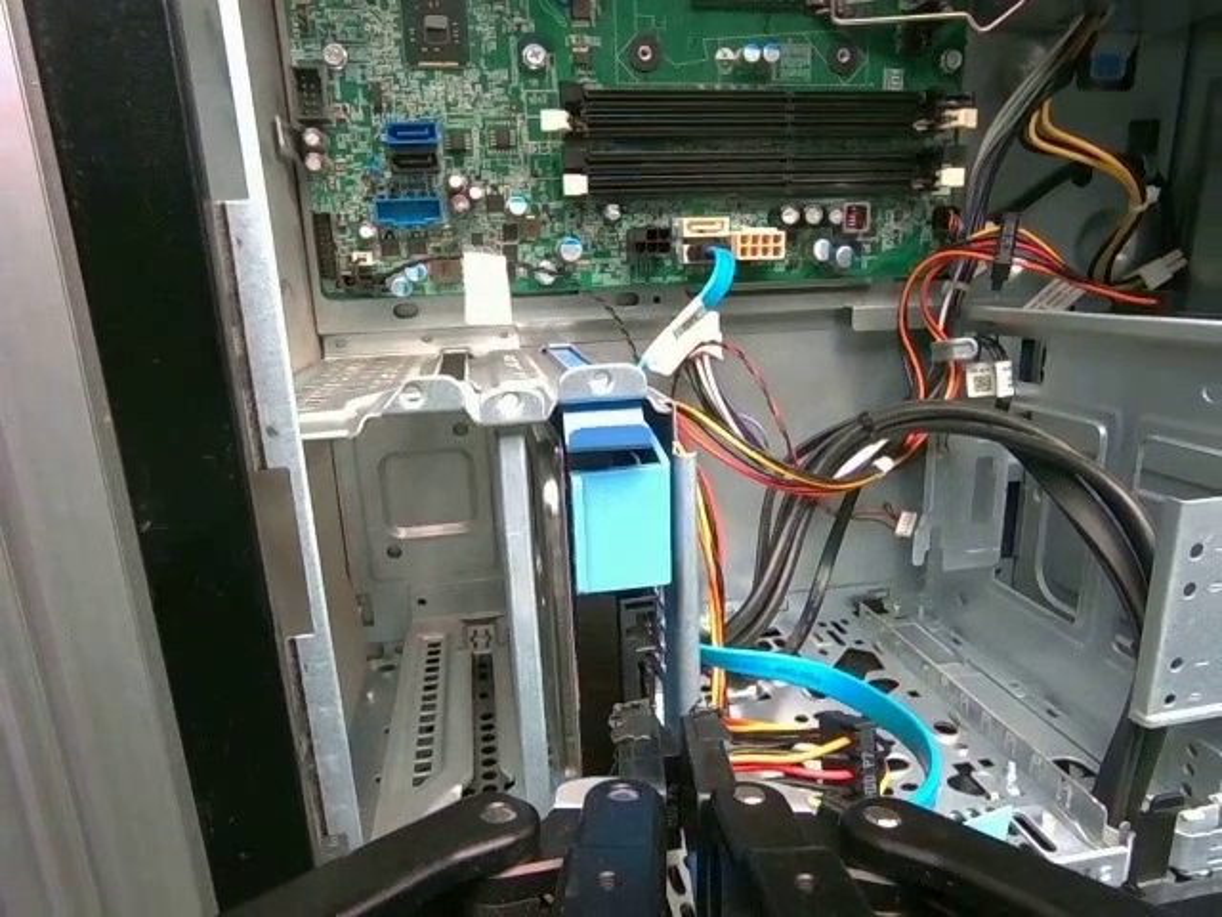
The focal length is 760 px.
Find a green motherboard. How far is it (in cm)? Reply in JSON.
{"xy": [554, 134], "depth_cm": 27.1}
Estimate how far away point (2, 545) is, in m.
0.291
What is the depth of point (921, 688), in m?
0.292
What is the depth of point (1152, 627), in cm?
19.0
